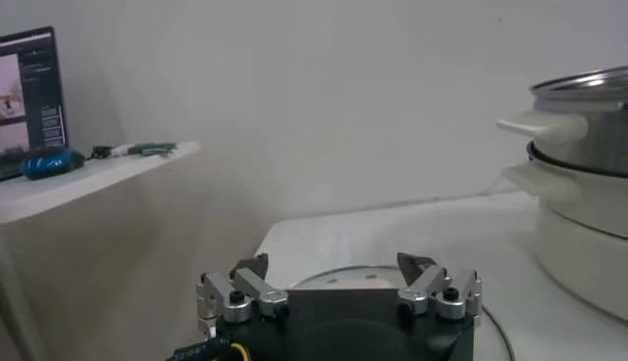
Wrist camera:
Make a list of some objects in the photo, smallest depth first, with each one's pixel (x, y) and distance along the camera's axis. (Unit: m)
1. white electric steamer pot: [577, 126], 0.282 m
2. blue computer mouse: [40, 163], 0.422 m
3. laptop: [32, 115], 0.609 m

